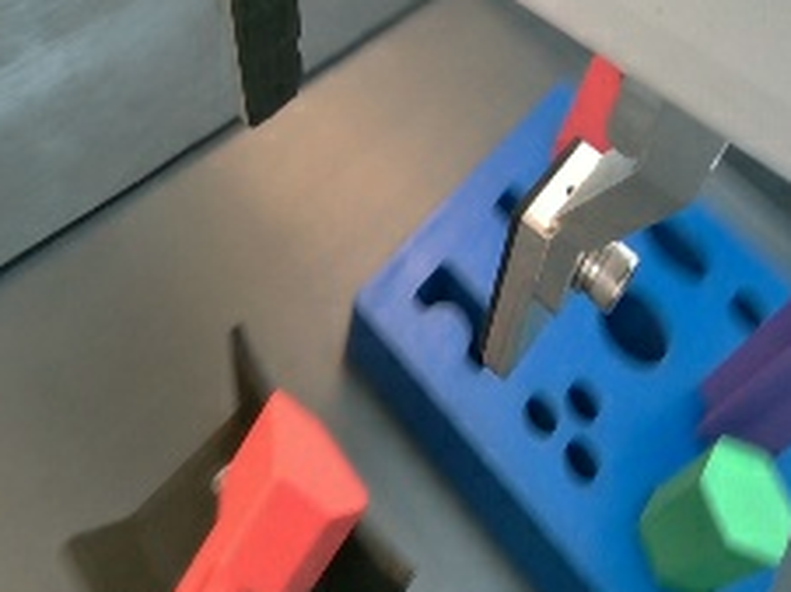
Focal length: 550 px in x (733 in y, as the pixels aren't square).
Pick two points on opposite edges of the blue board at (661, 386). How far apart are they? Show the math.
Actual span ≈ 24.1 cm
Edges: (487, 528), (789, 284)
Span in pixels = √((789 − 487)² + (528 − 284)²) = 388 px
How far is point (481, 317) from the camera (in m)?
0.325
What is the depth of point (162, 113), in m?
0.387
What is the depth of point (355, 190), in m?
0.411
